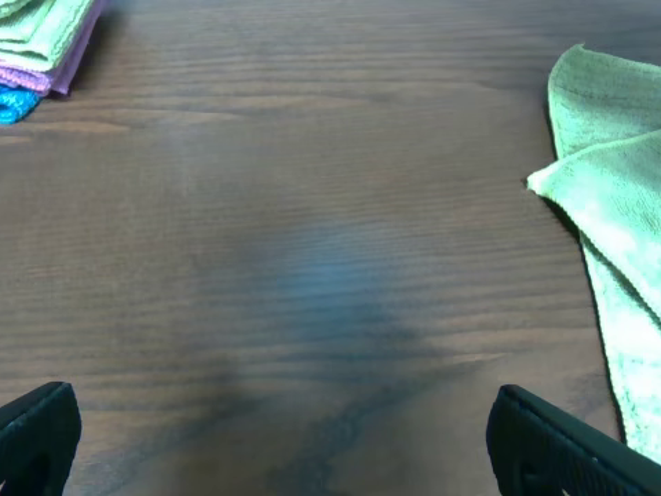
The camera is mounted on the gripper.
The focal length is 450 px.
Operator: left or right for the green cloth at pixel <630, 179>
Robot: Confirmed: right.
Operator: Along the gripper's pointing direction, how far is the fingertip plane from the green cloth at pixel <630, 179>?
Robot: 0.178 m more.
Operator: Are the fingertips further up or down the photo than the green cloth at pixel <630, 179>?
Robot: In the photo, the fingertips appear further down.
